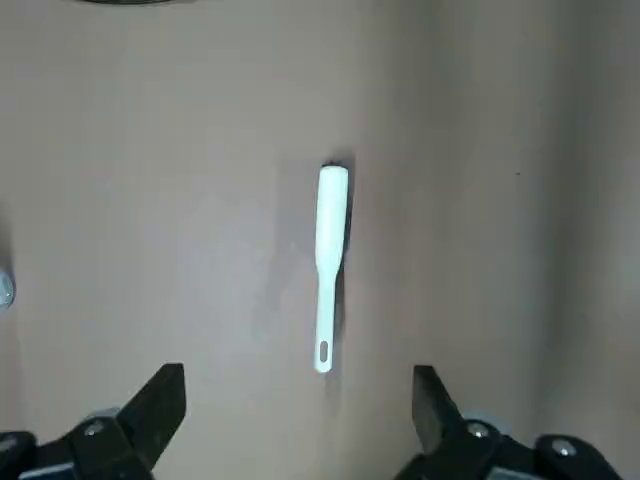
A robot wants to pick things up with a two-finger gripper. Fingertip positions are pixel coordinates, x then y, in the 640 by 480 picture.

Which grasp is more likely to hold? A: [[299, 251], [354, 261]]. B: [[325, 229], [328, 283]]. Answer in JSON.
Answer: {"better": "A", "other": "too_narrow"}

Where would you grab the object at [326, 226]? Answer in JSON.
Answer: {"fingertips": [[309, 261], [346, 264]]}

